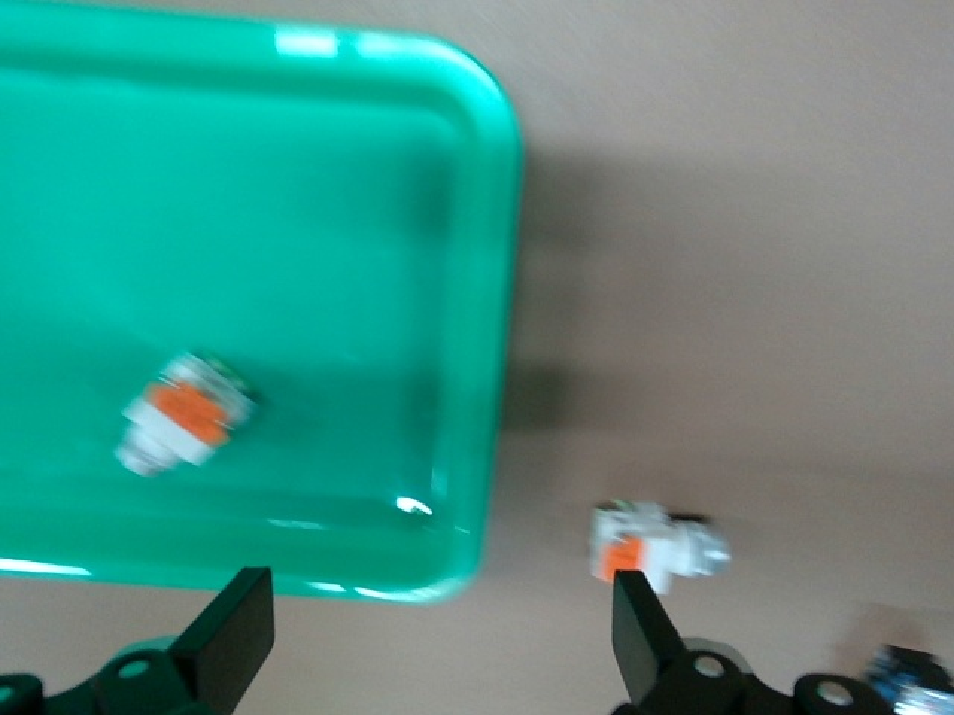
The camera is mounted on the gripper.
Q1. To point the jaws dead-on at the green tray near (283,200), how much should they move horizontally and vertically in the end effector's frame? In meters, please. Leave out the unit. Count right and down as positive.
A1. [-0.074, -0.124]

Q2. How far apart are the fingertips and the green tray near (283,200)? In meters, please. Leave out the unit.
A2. 0.170

